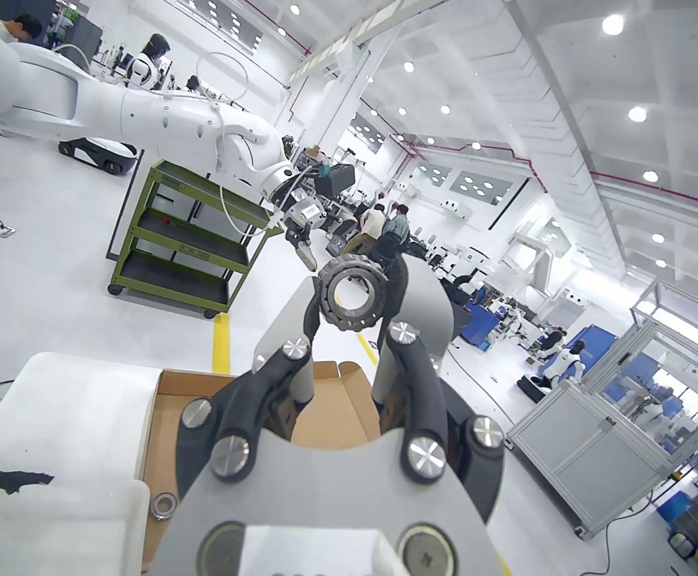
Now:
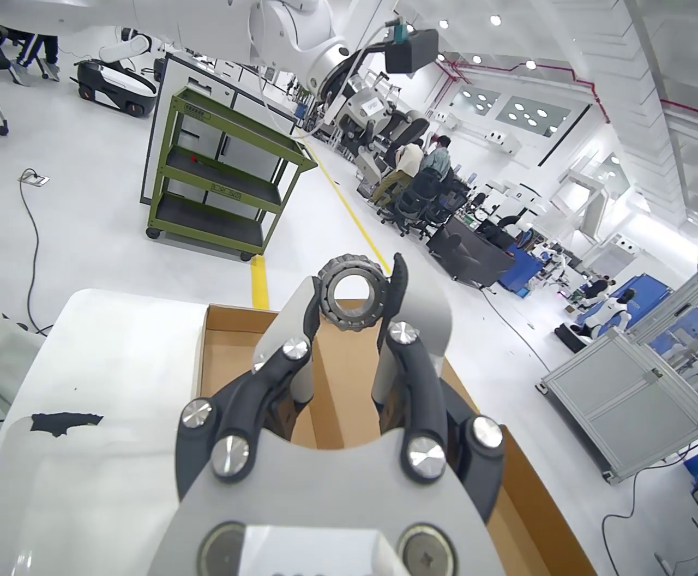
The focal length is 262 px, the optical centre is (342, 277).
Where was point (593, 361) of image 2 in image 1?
[550, 413]
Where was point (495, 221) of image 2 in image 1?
[451, 280]
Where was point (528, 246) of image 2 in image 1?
[484, 302]
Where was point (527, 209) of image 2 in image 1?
[477, 270]
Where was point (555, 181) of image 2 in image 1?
[504, 243]
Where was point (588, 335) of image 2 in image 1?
[548, 386]
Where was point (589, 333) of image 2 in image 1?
[548, 384]
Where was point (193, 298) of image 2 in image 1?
[149, 359]
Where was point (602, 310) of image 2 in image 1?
[557, 361]
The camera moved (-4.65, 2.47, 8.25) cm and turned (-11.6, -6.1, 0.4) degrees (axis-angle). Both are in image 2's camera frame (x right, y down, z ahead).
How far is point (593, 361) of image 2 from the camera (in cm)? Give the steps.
Match in image 1: (550, 413)
Lens distortion: too large to triangulate
Depth ~ 193.6 cm
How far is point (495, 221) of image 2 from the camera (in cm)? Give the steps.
Match in image 1: (451, 280)
Lens distortion: small
Corrected for the turn = (451, 280) rotated by (11.6, 6.1, -0.4) degrees = (488, 224)
Shift in x = 488 - 495 = -7 px, too small to triangulate
Depth ~ 303.3 cm
